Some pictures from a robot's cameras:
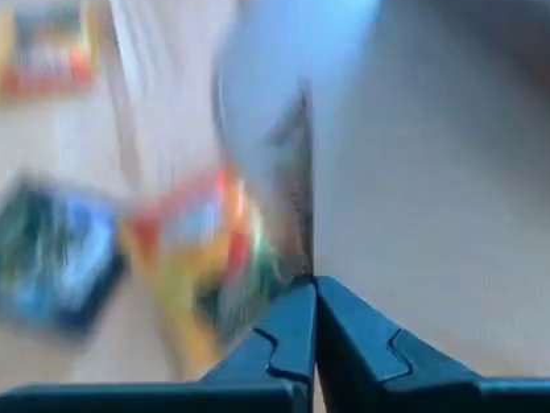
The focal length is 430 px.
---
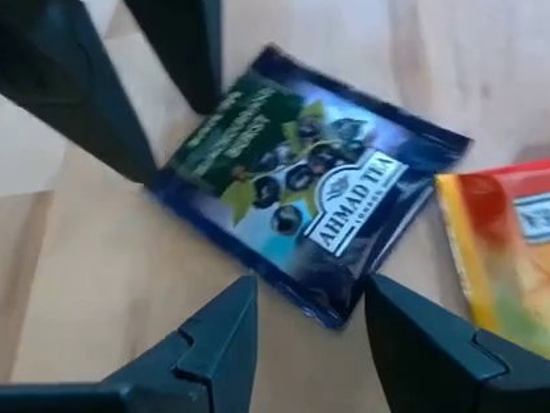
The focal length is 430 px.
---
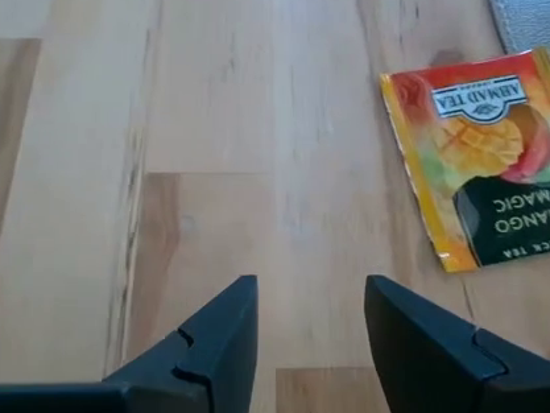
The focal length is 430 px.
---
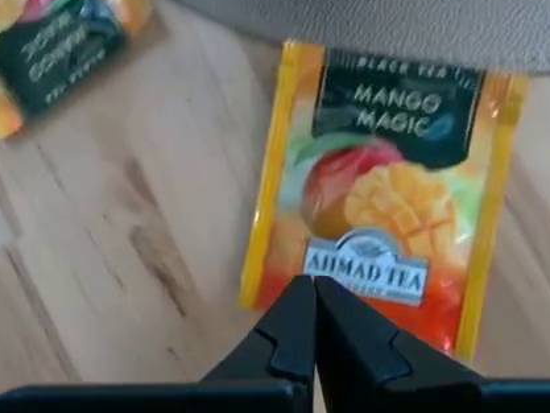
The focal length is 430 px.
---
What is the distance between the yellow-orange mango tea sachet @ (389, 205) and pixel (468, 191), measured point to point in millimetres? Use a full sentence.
In the real scene, the yellow-orange mango tea sachet @ (389, 205) and pixel (468, 191) are separated by 21 mm, point to point.

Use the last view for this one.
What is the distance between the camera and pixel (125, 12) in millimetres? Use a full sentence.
By my estimate, pixel (125, 12) is 134 mm from the camera.

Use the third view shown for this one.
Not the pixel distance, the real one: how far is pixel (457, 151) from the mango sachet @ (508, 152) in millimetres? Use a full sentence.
The Euclidean distance from pixel (457, 151) to the mango sachet @ (508, 152) measures 18 mm.

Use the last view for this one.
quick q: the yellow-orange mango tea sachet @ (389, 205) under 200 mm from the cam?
yep

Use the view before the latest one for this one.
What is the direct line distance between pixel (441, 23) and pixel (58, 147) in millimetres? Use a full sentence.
A string stretched from pixel (441, 23) to pixel (58, 147) would measure 150 mm.

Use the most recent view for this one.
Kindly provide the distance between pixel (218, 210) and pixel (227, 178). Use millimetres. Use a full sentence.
The actual distance between pixel (218, 210) and pixel (227, 178) is close to 10 mm.

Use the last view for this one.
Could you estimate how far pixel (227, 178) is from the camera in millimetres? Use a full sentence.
The range from the camera to pixel (227, 178) is 126 mm.

